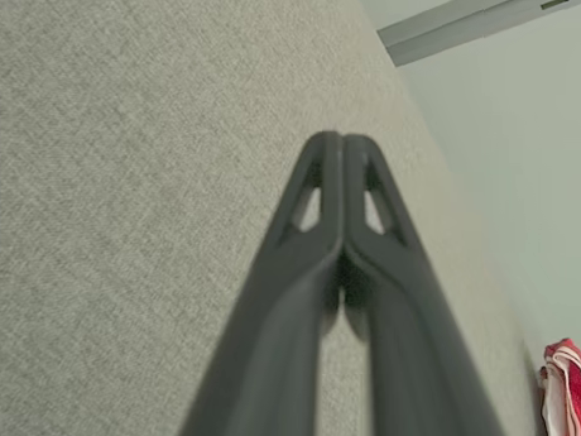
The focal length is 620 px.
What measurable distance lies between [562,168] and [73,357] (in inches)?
31.68

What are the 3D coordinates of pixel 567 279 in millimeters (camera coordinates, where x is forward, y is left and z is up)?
(984, -441, -99)

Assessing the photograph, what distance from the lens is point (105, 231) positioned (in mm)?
186

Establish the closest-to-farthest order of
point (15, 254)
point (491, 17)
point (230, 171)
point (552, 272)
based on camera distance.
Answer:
point (15, 254), point (230, 171), point (491, 17), point (552, 272)

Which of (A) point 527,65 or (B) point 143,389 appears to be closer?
(B) point 143,389

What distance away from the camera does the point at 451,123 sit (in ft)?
2.706

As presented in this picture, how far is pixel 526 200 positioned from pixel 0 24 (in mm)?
839

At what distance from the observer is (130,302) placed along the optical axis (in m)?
0.190

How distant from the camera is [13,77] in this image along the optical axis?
167mm

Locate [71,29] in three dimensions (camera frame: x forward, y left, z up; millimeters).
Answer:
(185, 67, 57)

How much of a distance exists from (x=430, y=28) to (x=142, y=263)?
632 millimetres

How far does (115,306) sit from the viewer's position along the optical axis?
18.6 cm

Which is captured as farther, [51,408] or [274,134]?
[274,134]

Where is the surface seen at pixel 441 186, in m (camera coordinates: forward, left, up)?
(0.457, -0.113, 0.023)

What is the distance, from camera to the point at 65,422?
170 millimetres

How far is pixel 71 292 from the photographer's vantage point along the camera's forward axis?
0.175 meters

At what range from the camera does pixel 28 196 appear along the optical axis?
6.59 inches

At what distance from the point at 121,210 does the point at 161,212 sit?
0.016m

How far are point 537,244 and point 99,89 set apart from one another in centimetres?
87.5

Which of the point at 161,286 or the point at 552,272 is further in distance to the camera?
the point at 552,272

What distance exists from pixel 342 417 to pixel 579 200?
72.9 centimetres

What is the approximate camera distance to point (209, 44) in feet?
0.795

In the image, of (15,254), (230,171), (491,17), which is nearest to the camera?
(15,254)
